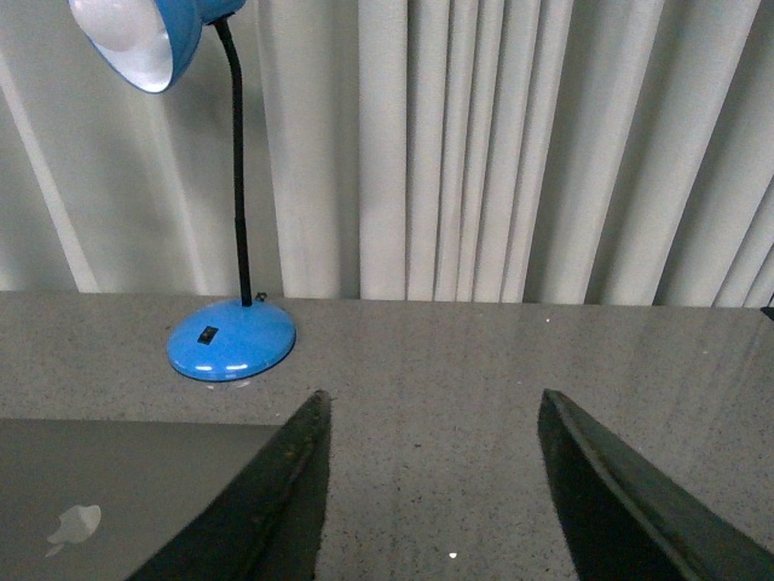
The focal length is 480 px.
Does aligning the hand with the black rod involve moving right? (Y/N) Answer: N.
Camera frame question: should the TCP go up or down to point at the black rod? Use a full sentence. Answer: In the camera picture, the jaws need to travel toward the black rod by going up.
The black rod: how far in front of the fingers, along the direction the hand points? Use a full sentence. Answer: Looking down the gripper's axis, the fingertips are behind the black rod by 15.8 inches.
